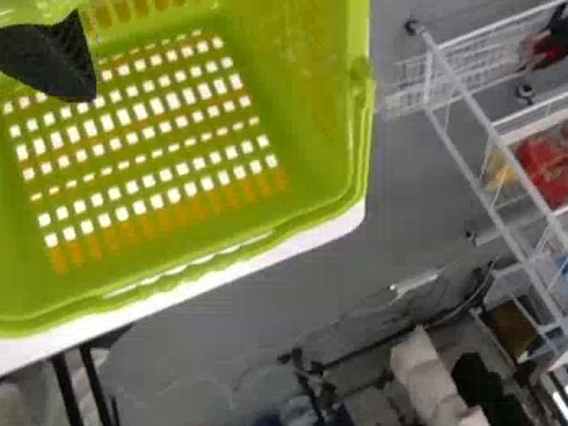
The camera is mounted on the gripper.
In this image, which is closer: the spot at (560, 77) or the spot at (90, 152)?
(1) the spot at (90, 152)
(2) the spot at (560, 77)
(1) the spot at (90, 152)
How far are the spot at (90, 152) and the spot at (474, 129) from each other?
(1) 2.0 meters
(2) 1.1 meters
(1) 2.0 meters
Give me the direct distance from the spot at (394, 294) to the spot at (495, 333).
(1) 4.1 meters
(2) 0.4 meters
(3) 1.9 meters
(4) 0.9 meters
(4) 0.9 meters
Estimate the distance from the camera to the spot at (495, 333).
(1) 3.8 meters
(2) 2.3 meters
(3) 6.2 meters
(1) 3.8 meters
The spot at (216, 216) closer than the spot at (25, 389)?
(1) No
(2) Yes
(2) Yes
